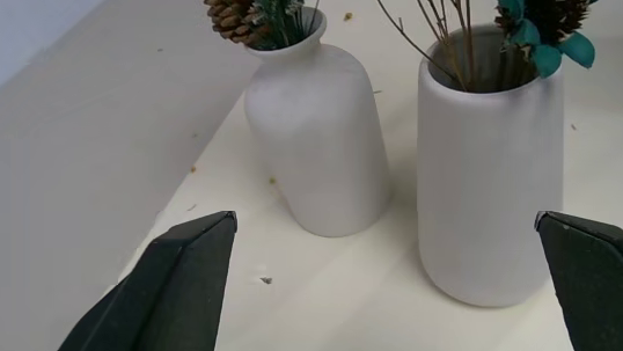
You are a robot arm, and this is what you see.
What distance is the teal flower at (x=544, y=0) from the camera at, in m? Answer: 0.146m
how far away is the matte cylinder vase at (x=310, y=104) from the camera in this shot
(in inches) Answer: 9.1in
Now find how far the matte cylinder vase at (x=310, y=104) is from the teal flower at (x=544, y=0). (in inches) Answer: 4.7in
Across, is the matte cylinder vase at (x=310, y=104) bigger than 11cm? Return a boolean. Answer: False
